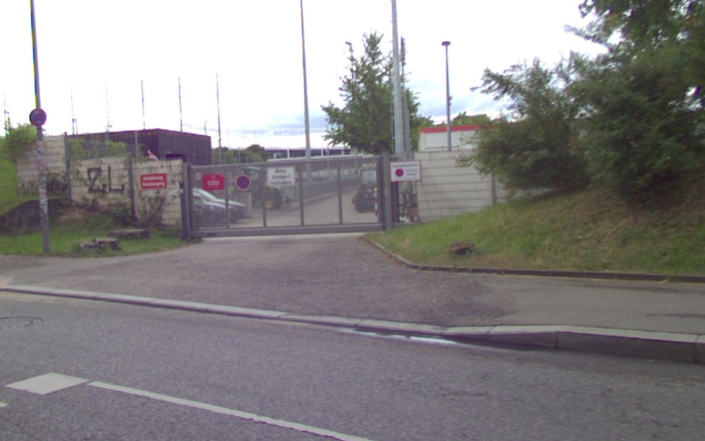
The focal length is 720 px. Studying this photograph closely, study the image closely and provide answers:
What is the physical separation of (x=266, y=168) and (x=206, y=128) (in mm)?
27121

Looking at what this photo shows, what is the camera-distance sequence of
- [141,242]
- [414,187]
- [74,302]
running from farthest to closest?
[414,187], [141,242], [74,302]

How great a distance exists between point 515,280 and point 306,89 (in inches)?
1740

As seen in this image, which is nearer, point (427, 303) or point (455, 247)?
point (427, 303)

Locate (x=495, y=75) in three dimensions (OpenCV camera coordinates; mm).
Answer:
(2445, -2482, 13367)

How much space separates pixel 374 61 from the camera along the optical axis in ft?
230

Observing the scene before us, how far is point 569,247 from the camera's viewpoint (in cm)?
1090

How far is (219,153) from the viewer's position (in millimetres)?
44849

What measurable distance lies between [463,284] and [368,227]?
31.0 ft

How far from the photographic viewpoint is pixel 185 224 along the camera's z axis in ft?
61.5

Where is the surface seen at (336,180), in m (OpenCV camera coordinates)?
(-0.47, -1.01, 19.01)

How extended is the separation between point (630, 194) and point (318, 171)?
9038mm

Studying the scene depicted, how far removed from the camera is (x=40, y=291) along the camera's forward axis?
10423 mm

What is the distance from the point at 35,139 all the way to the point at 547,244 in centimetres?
1599

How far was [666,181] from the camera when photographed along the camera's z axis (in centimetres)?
1186

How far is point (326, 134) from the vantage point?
7236 centimetres

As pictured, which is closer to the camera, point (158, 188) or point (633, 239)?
point (633, 239)

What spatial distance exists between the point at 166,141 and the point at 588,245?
2779cm

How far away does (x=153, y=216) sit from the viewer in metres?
19.5

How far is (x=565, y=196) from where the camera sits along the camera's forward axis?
41.8 feet

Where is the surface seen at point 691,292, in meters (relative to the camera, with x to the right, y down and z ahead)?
(3.53, 0.74, 8.52)

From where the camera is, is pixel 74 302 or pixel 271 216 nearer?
pixel 74 302

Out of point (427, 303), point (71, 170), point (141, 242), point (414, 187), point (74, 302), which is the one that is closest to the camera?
point (427, 303)
